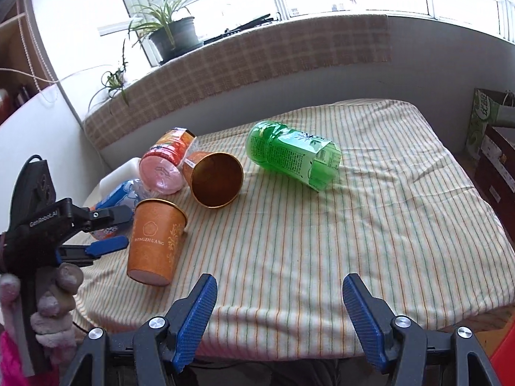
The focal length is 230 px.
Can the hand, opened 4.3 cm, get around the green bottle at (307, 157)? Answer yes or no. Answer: no
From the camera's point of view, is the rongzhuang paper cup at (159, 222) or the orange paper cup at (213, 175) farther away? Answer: the orange paper cup
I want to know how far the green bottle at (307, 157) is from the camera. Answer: roughly 23.1 cm
